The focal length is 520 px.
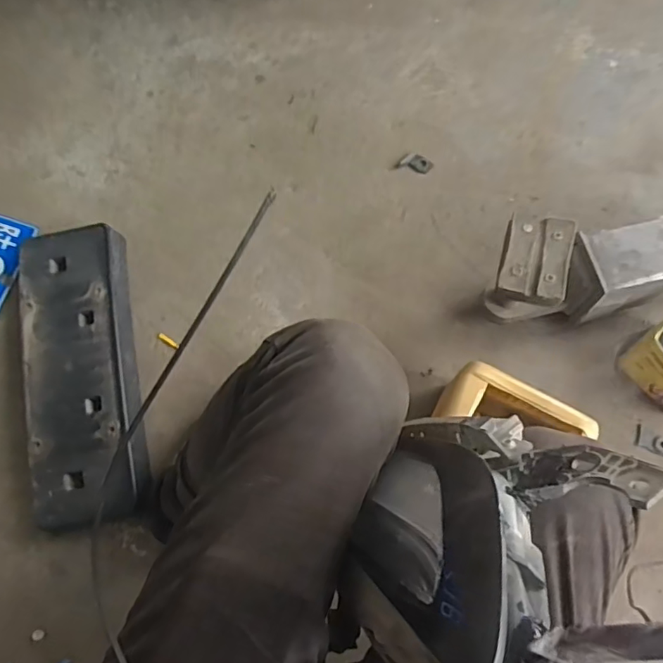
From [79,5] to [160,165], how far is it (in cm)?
40.3

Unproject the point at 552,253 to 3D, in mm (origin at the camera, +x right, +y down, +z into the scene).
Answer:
(290, -97, 724)

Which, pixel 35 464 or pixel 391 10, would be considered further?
pixel 391 10

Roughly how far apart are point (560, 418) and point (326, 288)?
41.3 cm

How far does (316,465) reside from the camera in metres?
0.34

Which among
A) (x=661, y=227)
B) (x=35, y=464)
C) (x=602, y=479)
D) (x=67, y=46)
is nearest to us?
(x=602, y=479)

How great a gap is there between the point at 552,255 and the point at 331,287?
1.117 feet

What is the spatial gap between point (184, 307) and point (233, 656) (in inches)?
25.52

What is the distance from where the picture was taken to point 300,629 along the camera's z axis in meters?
0.33

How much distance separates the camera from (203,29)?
109.1cm

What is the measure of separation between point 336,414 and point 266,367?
0.256 ft

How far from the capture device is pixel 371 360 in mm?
385

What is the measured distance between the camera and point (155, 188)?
3.130 feet

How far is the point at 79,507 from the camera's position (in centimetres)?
72.1

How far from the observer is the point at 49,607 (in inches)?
28.23

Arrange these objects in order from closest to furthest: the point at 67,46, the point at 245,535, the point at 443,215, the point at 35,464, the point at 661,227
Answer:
the point at 245,535 → the point at 35,464 → the point at 661,227 → the point at 443,215 → the point at 67,46

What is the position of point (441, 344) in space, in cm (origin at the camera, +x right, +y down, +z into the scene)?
(18.0, 2.7, 87.8)

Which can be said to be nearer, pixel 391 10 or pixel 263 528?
pixel 263 528

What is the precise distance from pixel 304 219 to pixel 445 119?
1.084 ft

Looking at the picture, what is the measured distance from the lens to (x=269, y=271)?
89.0 cm

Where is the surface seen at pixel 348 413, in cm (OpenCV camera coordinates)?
(1.1, 5.8, 35.5)

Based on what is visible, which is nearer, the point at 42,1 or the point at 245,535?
the point at 245,535

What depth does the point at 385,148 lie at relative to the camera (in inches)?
39.12
